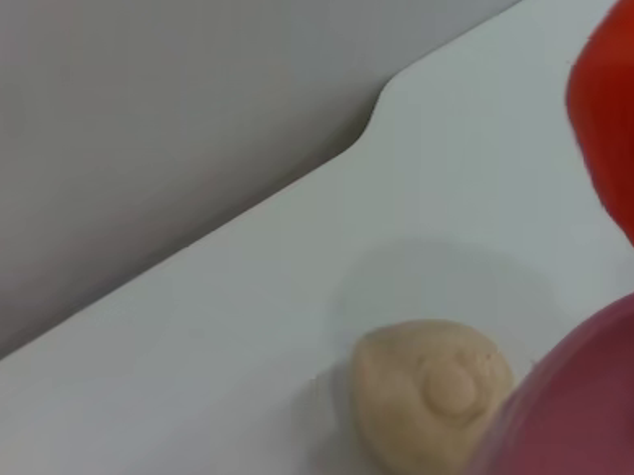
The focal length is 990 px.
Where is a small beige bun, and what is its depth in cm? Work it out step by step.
Location: (429, 396)
Opposite edges: (377, 460), (460, 324)
Apparent span = √((460 - 377)² + (460 - 324)²) = 159 px
True span ≈ 5.6 cm
Depth = focal length · true span / apparent span = 990 · 5.6 / 159 = 34.9 cm
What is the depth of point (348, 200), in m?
0.451
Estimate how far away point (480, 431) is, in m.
0.332
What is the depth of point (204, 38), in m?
0.397
